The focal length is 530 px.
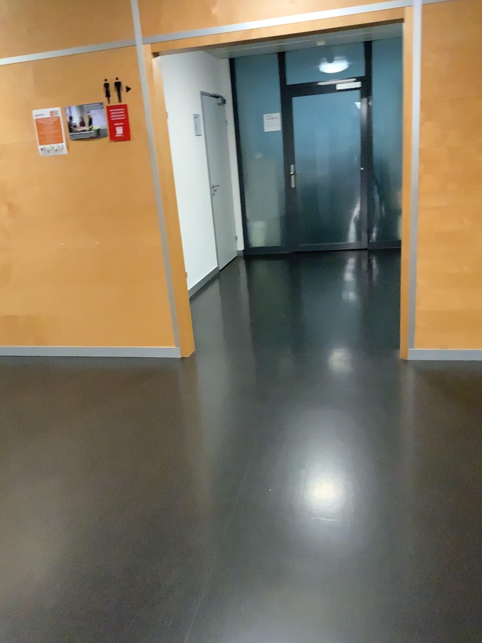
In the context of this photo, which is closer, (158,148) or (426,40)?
(426,40)

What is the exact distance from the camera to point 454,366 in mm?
3318

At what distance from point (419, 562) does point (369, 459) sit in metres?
0.64

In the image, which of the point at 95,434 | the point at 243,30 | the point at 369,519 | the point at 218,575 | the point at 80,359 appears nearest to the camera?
the point at 218,575

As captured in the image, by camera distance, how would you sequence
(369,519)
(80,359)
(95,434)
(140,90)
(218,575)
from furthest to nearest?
(80,359) > (140,90) > (95,434) > (369,519) > (218,575)

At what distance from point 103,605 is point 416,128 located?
9.29 feet

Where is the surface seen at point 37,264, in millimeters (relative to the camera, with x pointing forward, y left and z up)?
(3906, 1488, 373)

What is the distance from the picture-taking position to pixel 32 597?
1.81 meters

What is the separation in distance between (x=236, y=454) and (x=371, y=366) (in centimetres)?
128

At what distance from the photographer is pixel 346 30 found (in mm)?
3070

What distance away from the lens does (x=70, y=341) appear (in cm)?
405

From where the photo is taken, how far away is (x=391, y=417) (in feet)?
9.13

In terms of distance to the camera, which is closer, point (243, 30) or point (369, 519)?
point (369, 519)

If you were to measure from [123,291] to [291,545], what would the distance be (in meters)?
2.37

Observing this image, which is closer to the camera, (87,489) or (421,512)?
(421,512)

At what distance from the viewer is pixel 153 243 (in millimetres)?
3631

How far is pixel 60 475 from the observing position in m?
2.52

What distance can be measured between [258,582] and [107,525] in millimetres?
694

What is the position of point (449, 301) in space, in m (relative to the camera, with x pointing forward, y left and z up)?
(3.33, -1.31, 0.08)

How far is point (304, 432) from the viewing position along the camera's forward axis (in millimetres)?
2709

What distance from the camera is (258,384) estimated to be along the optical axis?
3312mm

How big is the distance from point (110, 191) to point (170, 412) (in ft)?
5.17

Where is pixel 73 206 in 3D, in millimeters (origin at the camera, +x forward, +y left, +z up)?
(3699, 1164, 755)
